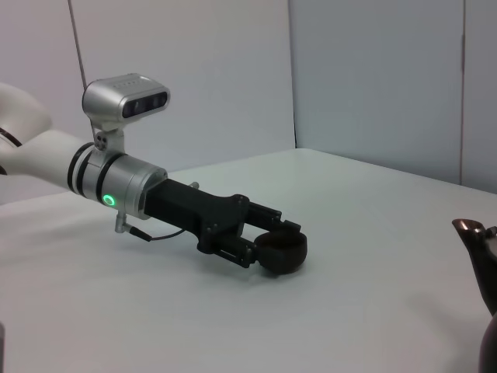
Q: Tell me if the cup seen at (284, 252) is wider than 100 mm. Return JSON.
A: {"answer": false}
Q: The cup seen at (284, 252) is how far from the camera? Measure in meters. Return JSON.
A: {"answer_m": 0.424}
